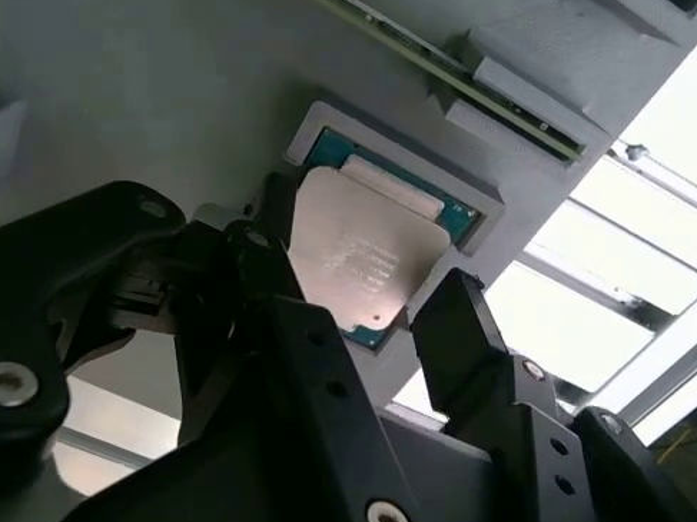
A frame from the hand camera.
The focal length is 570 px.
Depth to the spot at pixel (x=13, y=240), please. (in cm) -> roughly 7.9 centimetres
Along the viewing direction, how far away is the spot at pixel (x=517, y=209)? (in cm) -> roughly 16.2 centimetres
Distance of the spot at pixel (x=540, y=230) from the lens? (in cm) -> roughly 16.6 centimetres
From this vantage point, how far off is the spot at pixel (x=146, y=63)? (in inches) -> roughly 5.7 inches
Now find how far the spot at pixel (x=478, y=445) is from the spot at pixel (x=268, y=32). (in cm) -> roughly 10.7 centimetres
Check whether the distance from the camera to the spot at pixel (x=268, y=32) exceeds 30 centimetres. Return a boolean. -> false
